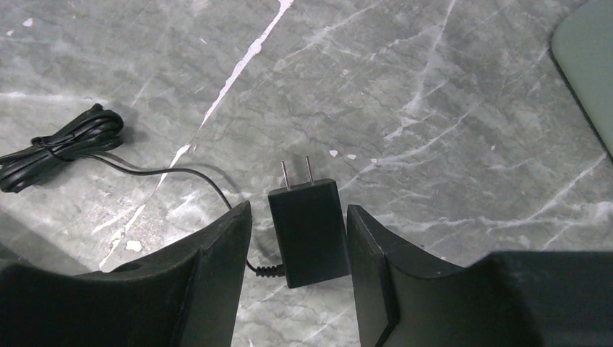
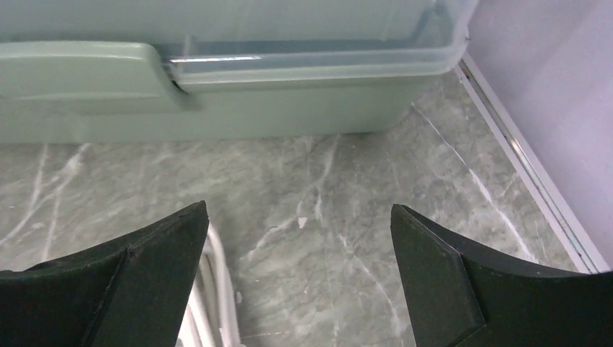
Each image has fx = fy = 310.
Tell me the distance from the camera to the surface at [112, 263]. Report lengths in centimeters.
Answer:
Close to 7.9 cm.
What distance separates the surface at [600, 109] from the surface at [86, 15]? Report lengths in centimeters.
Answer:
Close to 35.2 cm.
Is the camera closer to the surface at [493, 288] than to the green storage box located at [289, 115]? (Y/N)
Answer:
Y
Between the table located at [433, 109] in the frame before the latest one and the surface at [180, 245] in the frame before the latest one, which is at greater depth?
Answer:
The table located at [433, 109] in the frame before the latest one is the more distant one.
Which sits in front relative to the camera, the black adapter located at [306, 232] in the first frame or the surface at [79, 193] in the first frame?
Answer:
The black adapter located at [306, 232] in the first frame is nearer.
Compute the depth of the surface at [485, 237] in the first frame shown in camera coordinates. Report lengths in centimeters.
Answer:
19.1 cm, roughly.
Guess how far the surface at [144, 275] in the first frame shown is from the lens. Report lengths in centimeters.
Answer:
Roughly 6.4 cm.
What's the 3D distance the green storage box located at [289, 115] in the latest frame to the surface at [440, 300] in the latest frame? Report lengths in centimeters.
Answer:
I'd say 17.3 cm.
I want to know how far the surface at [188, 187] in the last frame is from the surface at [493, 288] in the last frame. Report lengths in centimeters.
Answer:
approx 24.7 cm
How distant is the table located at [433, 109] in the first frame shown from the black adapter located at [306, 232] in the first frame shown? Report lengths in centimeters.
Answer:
About 10.6 cm.
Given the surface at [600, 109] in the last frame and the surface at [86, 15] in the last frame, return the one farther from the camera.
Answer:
I think the surface at [600, 109] in the last frame.
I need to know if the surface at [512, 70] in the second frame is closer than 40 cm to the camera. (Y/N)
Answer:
Y
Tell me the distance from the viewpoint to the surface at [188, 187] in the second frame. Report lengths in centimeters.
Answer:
That's 26.6 cm.
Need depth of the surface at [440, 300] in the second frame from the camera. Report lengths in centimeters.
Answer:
Estimated at 9.3 cm.
